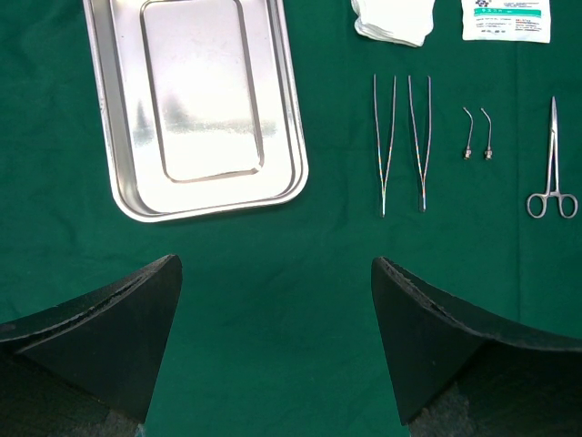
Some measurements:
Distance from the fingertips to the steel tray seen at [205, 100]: 23.7 centimetres.
